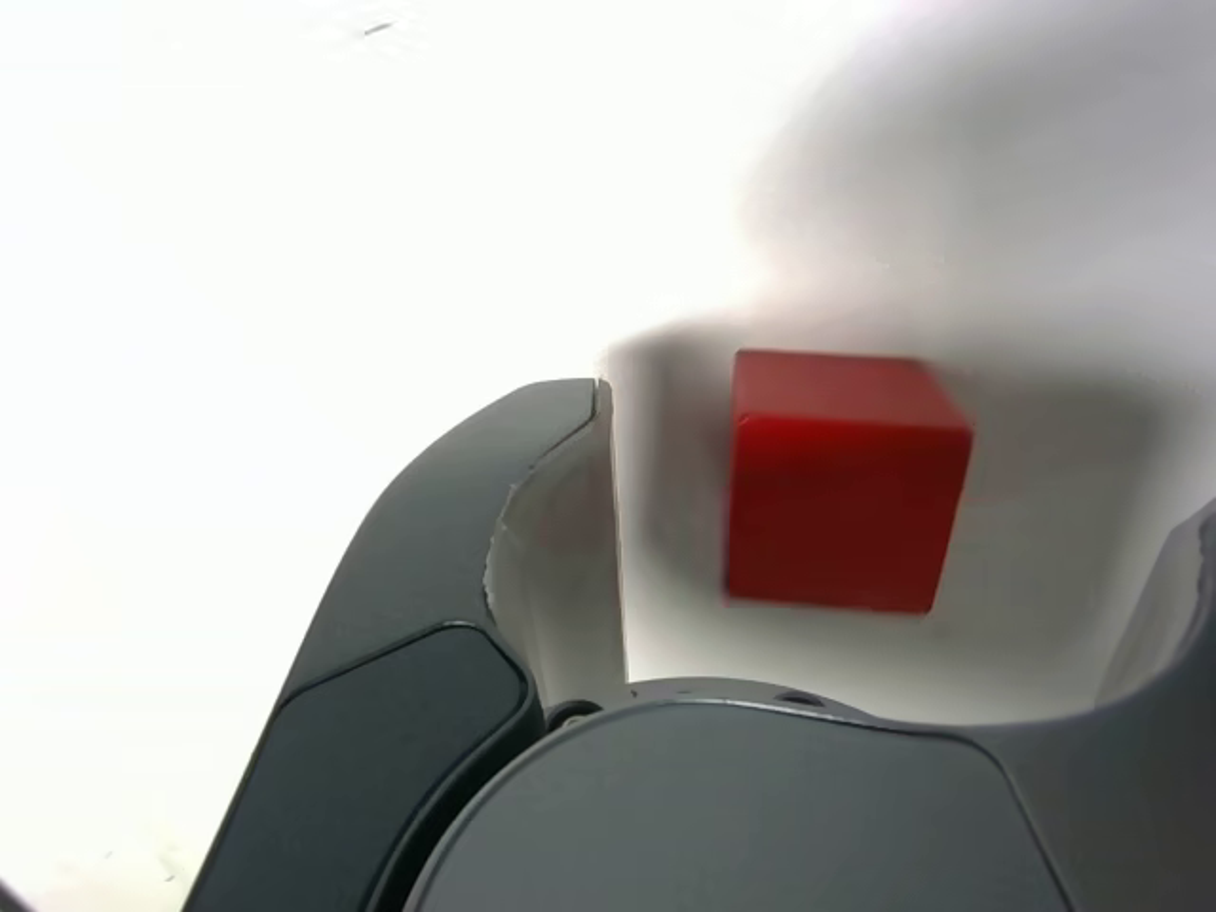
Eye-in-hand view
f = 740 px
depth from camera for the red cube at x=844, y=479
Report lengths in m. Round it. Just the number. 0.13
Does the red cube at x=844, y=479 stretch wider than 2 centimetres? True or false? true
